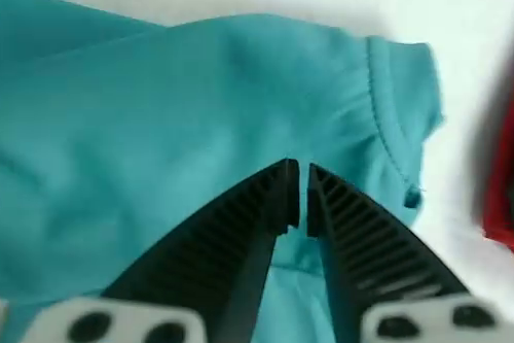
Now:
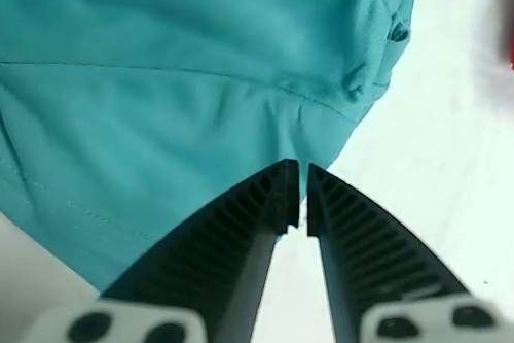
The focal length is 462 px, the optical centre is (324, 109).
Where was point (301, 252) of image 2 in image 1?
out of view
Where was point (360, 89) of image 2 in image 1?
hidden
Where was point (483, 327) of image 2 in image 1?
on the gripper
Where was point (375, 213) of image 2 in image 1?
on the gripper
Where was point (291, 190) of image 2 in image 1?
on the gripper
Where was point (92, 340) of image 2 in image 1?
on the gripper
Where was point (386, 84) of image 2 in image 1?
hidden
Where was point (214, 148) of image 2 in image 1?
hidden
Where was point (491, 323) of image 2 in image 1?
on the gripper
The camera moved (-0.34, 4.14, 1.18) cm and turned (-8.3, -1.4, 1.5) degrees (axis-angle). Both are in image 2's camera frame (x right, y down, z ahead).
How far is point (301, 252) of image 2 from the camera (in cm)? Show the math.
In image 1: out of view, so can't triangulate
Depth ≈ 20.1 cm
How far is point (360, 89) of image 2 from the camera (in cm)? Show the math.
In image 1: hidden, so can't triangulate
Depth ≈ 18.5 cm
